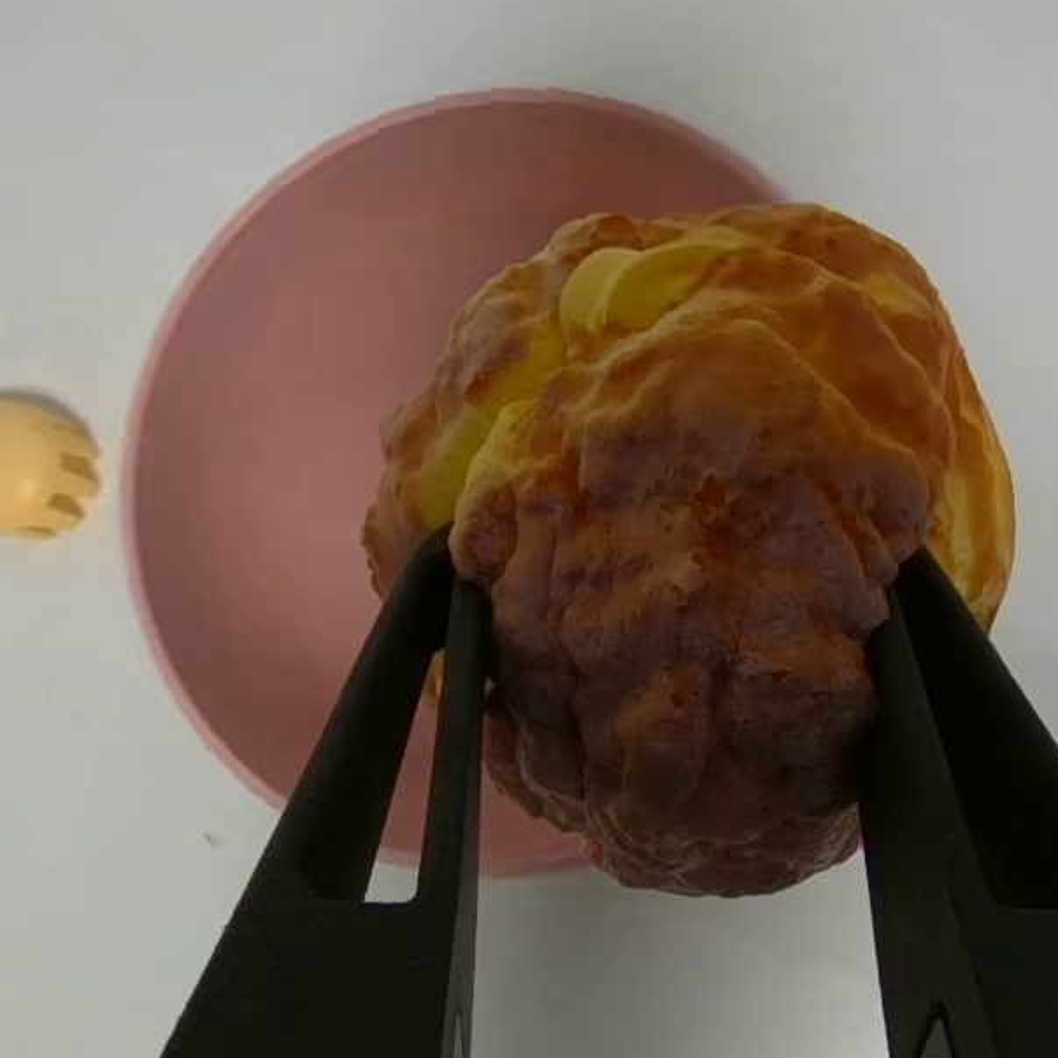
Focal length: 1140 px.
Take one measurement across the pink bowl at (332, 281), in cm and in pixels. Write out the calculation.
Actual size: about 13.5 cm
Edge pixels: (153, 639), (590, 97)
Size in pixels = sqrt((590 - 153)^2 + (639 - 97)^2) = 696 px
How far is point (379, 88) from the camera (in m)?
0.314
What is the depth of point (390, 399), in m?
0.284
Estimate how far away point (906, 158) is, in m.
0.282
